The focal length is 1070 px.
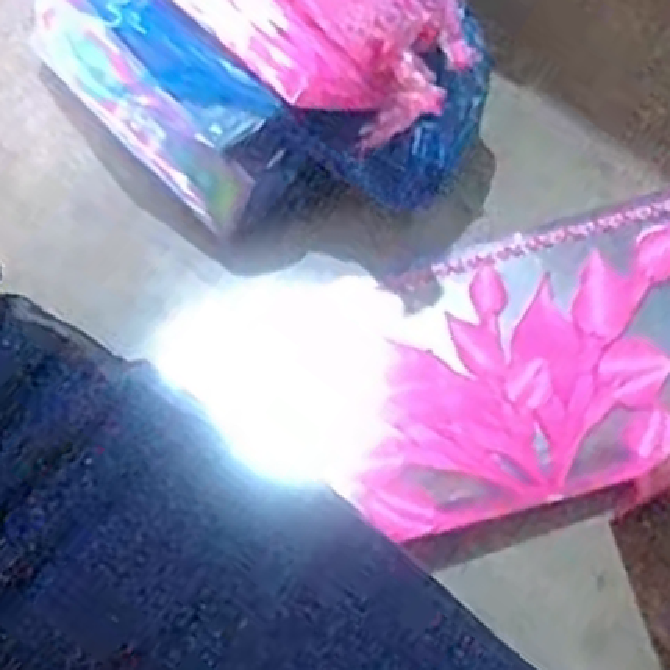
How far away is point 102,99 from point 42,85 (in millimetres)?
115

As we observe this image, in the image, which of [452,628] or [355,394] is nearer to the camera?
[452,628]

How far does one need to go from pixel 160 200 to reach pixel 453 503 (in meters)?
0.410

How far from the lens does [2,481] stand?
0.551 m

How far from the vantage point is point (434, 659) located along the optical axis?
1.892ft

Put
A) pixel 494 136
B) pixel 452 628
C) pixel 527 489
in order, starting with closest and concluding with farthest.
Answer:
pixel 452 628, pixel 527 489, pixel 494 136

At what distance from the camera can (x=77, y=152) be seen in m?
1.082

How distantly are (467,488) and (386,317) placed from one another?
177 millimetres

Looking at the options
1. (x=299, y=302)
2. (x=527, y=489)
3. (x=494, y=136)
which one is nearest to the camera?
(x=527, y=489)

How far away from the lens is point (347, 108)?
905mm

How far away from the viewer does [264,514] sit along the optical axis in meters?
0.586

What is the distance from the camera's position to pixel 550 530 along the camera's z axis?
2.929 ft

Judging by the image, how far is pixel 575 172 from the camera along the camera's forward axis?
1075 mm

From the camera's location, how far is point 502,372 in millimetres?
959

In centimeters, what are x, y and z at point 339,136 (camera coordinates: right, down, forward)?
(0.4, -17.1, 91.8)

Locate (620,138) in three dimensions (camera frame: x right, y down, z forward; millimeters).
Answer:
(287, -197, 1061)

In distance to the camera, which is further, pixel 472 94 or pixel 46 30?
pixel 46 30

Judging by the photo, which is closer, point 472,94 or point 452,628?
point 452,628

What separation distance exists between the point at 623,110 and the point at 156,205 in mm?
473

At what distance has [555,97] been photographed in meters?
1.086

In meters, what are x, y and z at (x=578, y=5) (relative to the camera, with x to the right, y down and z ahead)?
(0.242, -0.327, 1.044)

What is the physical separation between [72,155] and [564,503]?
23.12 inches

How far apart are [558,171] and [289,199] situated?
1.016 ft
